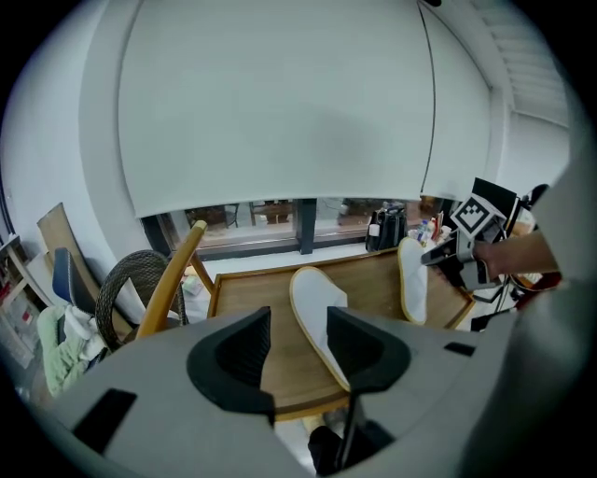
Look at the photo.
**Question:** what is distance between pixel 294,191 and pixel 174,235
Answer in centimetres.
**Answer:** 89.7 centimetres

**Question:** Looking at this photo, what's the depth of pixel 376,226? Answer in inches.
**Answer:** 32.2 inches

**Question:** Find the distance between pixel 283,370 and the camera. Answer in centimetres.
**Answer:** 18.1 centimetres

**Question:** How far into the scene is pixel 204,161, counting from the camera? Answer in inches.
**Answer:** 18.1 inches

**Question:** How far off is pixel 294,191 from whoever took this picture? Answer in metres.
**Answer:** 0.620 metres

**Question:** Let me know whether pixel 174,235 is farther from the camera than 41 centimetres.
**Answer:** Yes

